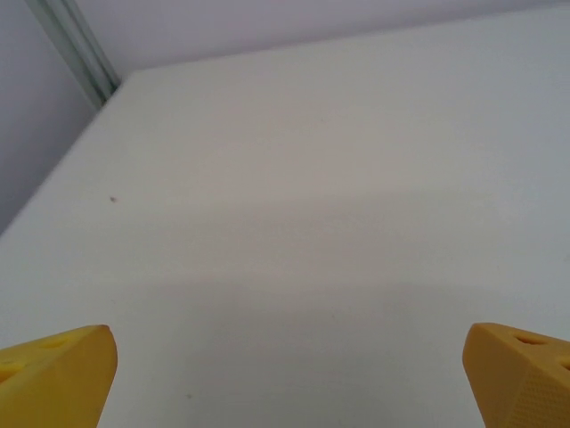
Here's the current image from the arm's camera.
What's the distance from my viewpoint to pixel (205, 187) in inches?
10.4 inches.
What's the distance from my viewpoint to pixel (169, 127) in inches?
13.0 inches.
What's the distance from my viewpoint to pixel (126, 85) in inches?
16.4 inches.
